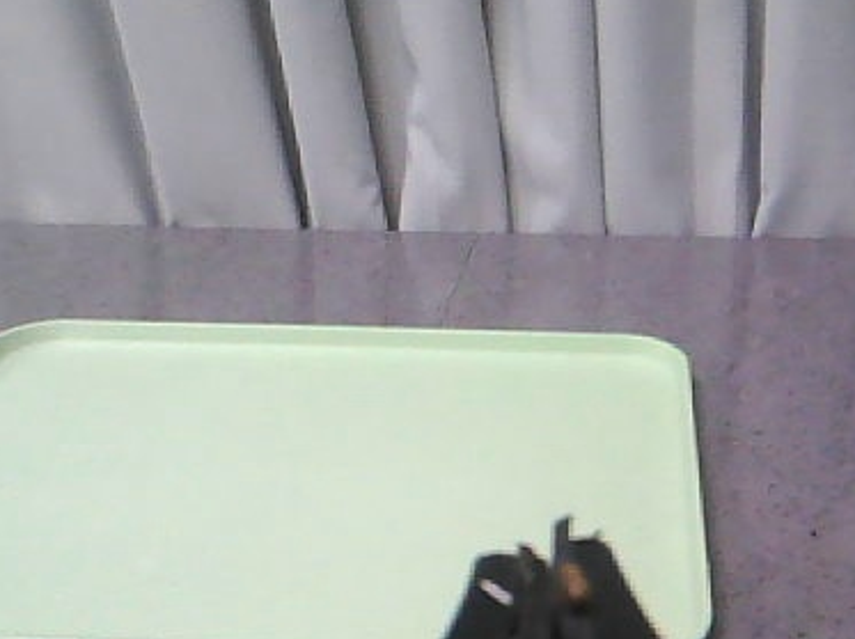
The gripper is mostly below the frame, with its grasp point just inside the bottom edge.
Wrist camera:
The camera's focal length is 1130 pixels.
(1) Which side of the fingers is the tray located at x=115, y=491 on, and how far over? Answer in millimetres. Roughly is fine. Reply in plain English.
Solution: Something like 180 mm to the left.
(2) how much further does the gripper need to advance to be level with the tray located at x=115, y=491
Answer in millimetres. Roughly is fine. Reply in plain English.
Solution: Still 329 mm.
